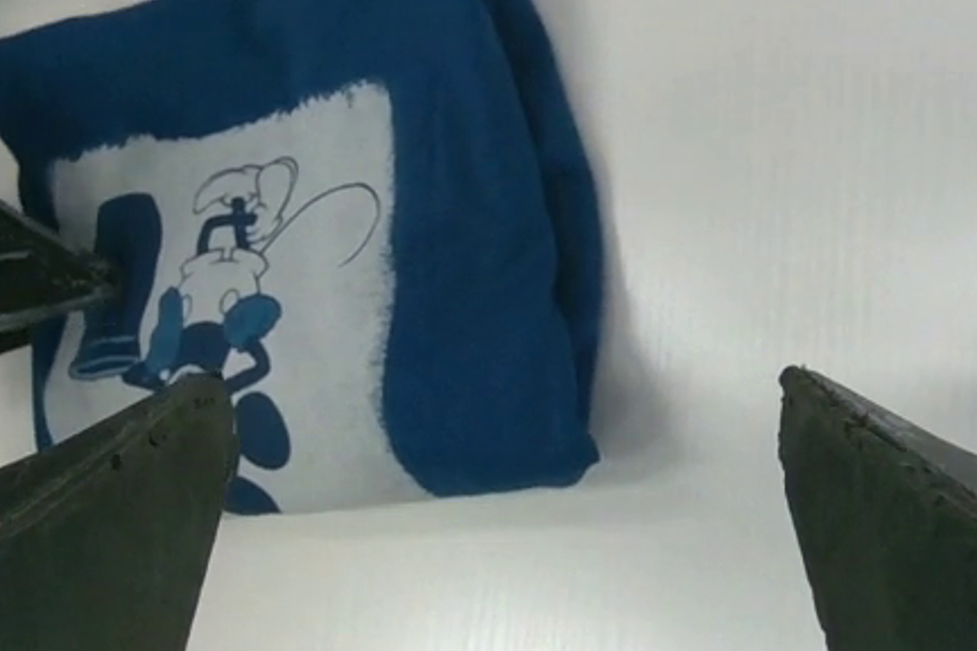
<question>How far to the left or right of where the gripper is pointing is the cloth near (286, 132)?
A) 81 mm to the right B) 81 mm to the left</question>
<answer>B)</answer>
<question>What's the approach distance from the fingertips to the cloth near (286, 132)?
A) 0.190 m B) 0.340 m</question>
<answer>A)</answer>
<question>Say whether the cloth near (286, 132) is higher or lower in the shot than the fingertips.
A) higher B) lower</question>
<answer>A)</answer>
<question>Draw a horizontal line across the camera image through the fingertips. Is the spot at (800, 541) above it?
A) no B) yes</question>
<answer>A)</answer>
